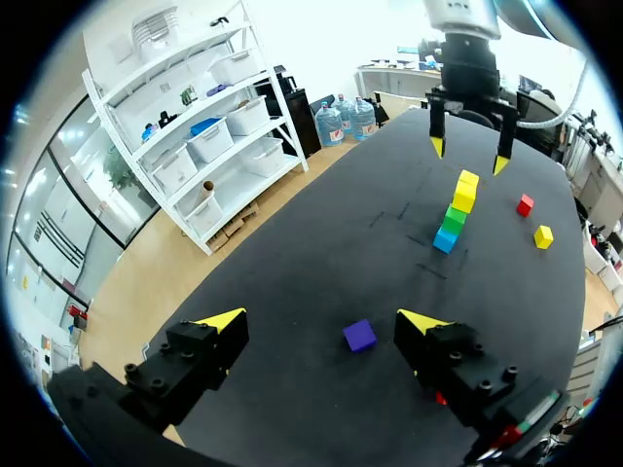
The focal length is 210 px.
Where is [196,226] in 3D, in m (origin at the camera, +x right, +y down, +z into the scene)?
(-0.918, -0.085, 1.312)

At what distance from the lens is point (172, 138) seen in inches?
46.56

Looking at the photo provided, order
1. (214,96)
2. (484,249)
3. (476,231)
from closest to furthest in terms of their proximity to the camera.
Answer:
(484,249)
(476,231)
(214,96)

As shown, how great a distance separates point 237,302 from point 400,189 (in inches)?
14.45

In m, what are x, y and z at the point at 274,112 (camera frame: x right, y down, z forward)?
(-0.399, -1.097, 1.520)

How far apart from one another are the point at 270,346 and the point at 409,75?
11.421 ft

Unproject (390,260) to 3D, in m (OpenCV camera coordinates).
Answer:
(0.105, 0.034, 0.293)

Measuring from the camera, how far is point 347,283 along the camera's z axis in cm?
28.8

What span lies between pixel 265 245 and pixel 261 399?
0.263 meters

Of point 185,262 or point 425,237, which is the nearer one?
point 425,237

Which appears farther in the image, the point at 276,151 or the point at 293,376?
the point at 276,151

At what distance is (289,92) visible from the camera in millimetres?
1531

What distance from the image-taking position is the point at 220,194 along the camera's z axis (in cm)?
163.3

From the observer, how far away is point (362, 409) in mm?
177

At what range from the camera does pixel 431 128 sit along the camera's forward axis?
0.234 m

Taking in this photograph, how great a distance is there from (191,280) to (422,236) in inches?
63.87

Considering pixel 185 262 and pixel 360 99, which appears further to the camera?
pixel 360 99

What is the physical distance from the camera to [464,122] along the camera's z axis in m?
0.533

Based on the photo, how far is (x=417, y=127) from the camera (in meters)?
0.535

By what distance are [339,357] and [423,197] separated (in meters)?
0.315

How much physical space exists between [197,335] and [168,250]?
2.182 m

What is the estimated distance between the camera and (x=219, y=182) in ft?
5.672

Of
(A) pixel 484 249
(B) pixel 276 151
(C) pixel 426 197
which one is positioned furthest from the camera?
(B) pixel 276 151
